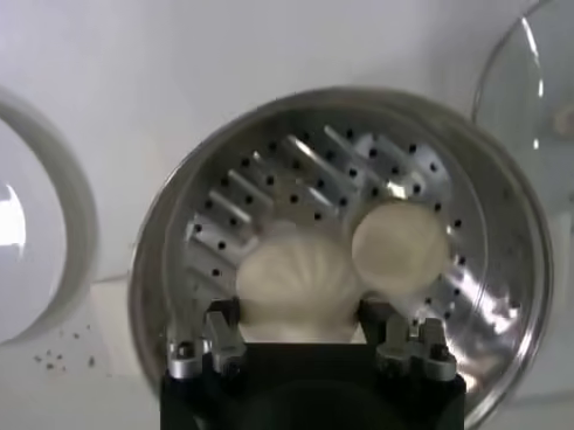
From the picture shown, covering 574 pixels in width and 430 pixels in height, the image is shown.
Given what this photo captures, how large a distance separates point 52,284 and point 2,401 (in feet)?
0.671

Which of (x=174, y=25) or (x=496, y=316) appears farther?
(x=174, y=25)

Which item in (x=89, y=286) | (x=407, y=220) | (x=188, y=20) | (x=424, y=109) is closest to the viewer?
(x=424, y=109)

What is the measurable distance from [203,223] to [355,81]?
0.824 feet

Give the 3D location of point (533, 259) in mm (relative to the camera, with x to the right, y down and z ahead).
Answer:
(179, 33, 279)

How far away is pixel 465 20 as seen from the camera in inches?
17.06

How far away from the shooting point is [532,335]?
28.3 centimetres

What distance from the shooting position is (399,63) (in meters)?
0.440

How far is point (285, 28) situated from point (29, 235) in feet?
1.269

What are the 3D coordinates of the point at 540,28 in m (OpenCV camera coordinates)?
(0.289, -0.213, 0.438)

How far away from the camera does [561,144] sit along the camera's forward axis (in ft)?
1.544

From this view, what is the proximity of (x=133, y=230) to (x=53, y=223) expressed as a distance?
0.091 metres

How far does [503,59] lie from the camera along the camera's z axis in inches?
17.46

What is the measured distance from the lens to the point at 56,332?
19.37 inches

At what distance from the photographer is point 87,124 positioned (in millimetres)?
433

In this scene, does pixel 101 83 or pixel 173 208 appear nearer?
pixel 173 208

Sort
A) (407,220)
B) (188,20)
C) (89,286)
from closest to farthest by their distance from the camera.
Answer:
(407,220)
(188,20)
(89,286)

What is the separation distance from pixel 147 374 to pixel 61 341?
0.303 m

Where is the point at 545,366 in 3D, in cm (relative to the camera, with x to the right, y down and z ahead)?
(37.3, 21.9, 55.3)

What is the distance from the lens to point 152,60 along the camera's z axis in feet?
1.386

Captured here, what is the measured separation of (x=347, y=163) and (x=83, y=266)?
14.16 inches

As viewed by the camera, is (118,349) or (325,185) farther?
(118,349)

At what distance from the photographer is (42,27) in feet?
1.336
